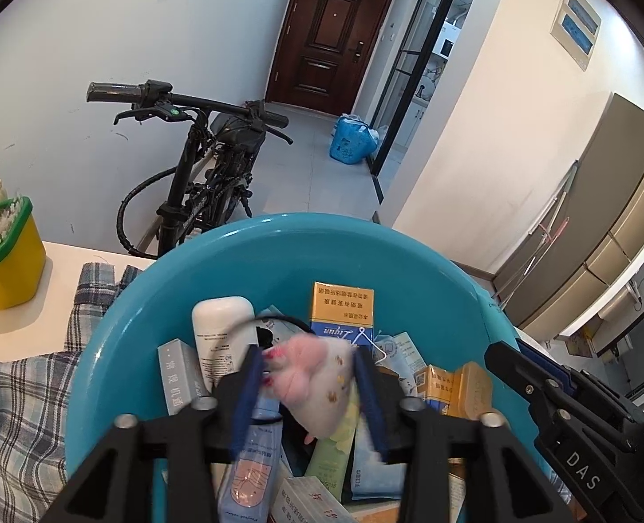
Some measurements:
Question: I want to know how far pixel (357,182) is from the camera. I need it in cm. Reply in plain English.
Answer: The camera sees pixel (357,182) at a depth of 216.1 cm.

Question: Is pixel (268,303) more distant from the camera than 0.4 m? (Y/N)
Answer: N.

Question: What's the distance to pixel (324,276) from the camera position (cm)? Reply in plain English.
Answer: Pixel (324,276) lies at roughly 23.7 cm from the camera.

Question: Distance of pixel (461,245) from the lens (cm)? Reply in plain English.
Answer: From the lens, pixel (461,245) is about 158.3 cm away.

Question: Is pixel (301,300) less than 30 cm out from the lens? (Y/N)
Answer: Y.

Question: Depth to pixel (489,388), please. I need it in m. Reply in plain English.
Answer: The distance between the lens and pixel (489,388) is 0.192 m.

